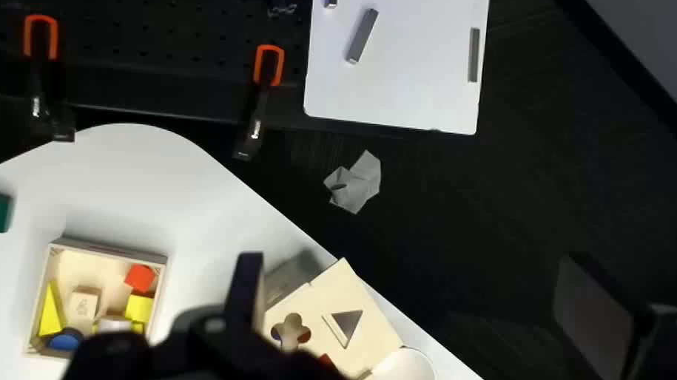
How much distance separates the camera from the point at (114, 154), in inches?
25.2 in

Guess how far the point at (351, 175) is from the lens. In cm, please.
150.7 cm

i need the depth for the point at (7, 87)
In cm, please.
62.3 cm

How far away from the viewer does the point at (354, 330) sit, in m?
0.609 m

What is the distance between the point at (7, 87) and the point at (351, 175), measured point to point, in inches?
38.7 in

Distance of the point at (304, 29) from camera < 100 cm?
yep

